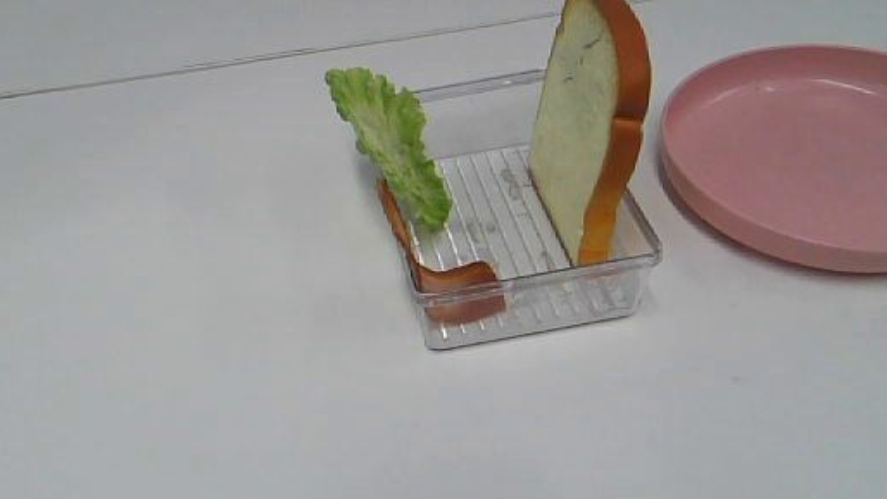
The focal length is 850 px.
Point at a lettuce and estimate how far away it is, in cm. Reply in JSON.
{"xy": [392, 145], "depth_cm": 53.1}
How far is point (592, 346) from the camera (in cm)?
47.0
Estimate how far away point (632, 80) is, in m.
0.422
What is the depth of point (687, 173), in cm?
51.8
